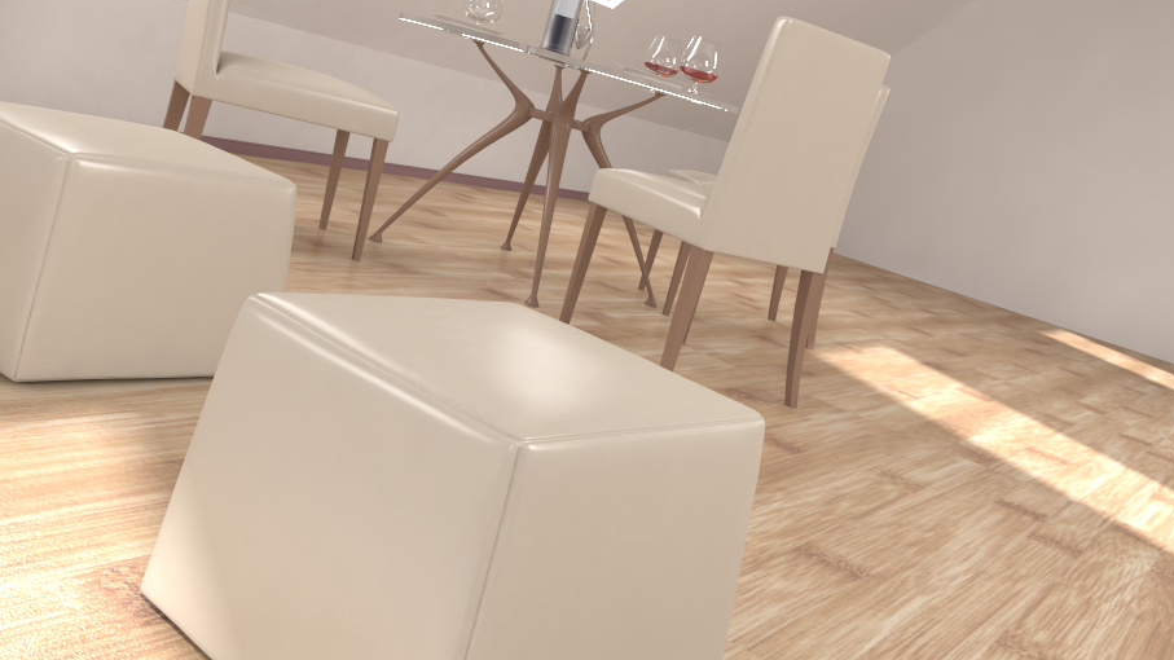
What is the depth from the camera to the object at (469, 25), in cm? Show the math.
Opposite edges: (434, 22), (505, 34)
True size parallel to the image plane ≈ 23.2 cm
Size in the image = sqrt((505 - 434)^2 + (34 - 22)^2) = 72 px
Focal length ≈ 1150 px
Depth = focal length * true size / size in the image = 1150 * 23.2 / 72 = 370.6 cm
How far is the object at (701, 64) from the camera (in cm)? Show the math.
Opposite edges: (696, 35), (696, 93)
True size parallel to the image plane ≈ 19.0 cm
Size in the image = 93 - 35 = 58 px
Depth = focal length * true size / size in the image = 1150 * 19.0 / 58 = 376.7 cm
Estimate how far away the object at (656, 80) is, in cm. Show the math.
Opposite edges: (614, 66), (690, 85)
True size parallel to the image plane ≈ 25.0 cm
Size in the image = sqrt((690 - 614)^2 + (85 - 66)^2) = 78 px
Depth = focal length * true size / size in the image = 1150 * 25.0 / 78 = 368.6 cm
